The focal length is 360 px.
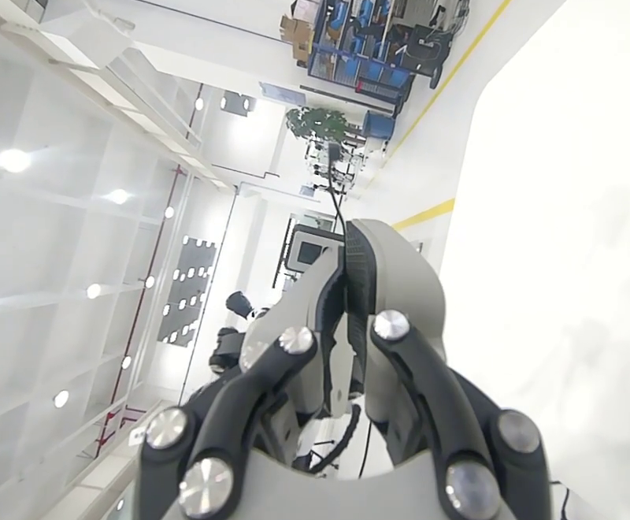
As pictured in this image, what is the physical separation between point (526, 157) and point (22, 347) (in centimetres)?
638.5

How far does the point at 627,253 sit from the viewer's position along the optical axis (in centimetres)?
27.5

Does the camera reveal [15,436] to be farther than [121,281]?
No

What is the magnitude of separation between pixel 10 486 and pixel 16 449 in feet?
1.885

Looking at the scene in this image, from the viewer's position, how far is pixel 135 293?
728.2 centimetres

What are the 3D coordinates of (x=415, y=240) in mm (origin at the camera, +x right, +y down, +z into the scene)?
(947, -190, 3192)

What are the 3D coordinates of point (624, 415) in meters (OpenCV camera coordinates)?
(0.236, 0.118, 0.254)

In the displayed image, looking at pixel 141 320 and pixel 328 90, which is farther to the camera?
pixel 141 320

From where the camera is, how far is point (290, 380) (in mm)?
84

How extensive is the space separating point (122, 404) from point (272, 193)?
205.28 inches

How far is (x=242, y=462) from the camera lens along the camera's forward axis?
0.218 feet

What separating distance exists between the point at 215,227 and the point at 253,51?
12.485 feet

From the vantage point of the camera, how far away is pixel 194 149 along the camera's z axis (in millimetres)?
6928

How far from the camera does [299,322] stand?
99 millimetres

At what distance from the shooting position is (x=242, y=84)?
523.5cm

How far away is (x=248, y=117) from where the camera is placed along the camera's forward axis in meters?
7.365

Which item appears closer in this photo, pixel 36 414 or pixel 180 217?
pixel 36 414
